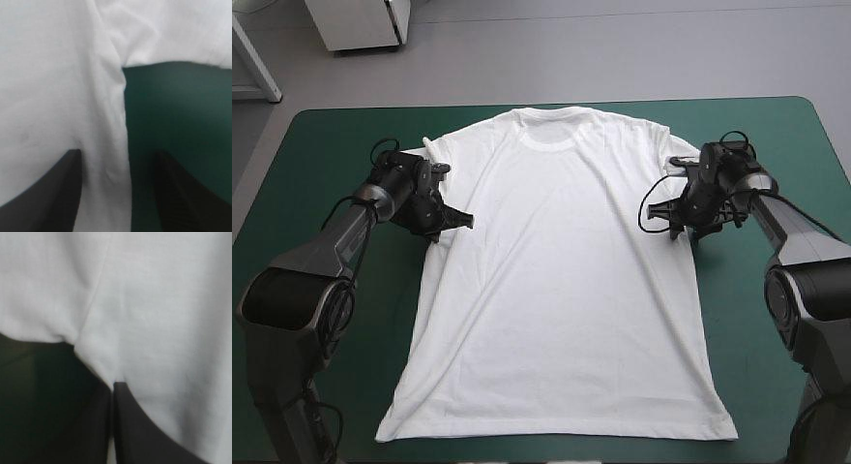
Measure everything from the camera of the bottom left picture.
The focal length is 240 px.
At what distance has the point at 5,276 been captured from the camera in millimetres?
112

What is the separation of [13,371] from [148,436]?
83mm

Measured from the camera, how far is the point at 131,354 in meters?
0.12

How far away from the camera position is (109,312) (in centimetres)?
11.6

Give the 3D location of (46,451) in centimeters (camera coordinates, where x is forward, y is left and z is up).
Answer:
(6.5, 1.8, -2.7)

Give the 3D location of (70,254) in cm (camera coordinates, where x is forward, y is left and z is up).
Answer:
(10.9, 2.1, 4.4)

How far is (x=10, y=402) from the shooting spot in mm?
129

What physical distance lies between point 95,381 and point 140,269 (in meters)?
0.06

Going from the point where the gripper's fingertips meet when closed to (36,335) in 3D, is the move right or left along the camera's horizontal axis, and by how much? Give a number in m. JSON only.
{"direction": "left", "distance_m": 0.038}

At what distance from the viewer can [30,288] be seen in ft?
0.37

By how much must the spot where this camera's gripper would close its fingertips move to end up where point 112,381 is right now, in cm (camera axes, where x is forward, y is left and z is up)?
(0.2, 0.1, 0.9)

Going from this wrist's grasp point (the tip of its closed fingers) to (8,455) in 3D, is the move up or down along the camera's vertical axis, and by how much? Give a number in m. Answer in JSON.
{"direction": "down", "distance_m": 0.034}

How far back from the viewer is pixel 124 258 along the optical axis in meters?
0.11

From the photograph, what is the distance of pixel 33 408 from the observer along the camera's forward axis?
0.426ft

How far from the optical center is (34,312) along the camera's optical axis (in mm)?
112

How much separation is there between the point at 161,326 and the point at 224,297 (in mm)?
32

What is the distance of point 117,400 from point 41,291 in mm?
62

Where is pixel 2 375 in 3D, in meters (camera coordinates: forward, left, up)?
(0.126, 0.059, -0.014)

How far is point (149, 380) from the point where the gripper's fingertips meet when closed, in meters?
0.02

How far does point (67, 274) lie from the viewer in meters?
0.11

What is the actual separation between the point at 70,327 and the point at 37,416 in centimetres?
5.3

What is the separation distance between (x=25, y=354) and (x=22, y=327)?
0.01 metres
